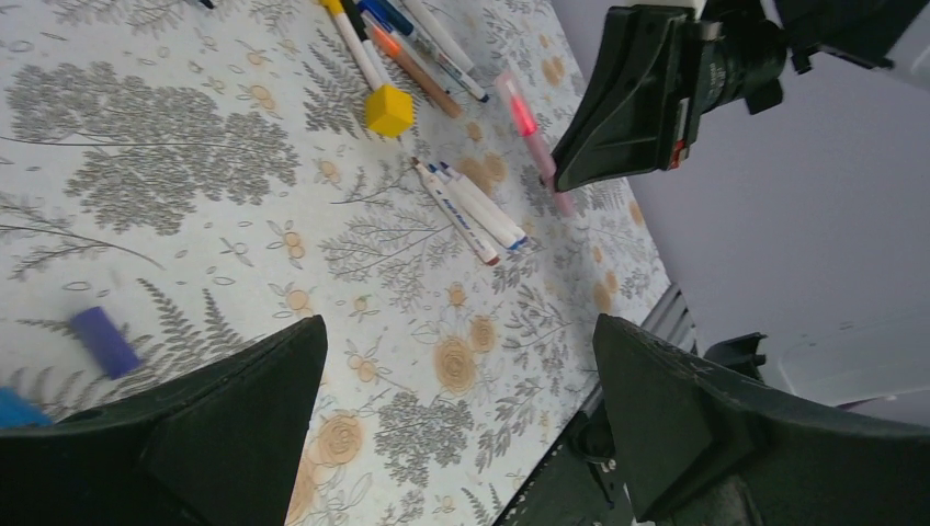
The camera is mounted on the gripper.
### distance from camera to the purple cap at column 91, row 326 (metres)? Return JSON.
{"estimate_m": 0.193}

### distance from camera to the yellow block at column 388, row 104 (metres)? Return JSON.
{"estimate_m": 0.338}

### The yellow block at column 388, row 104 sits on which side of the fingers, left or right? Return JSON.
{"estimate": "left"}

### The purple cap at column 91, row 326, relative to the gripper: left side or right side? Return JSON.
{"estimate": "left"}

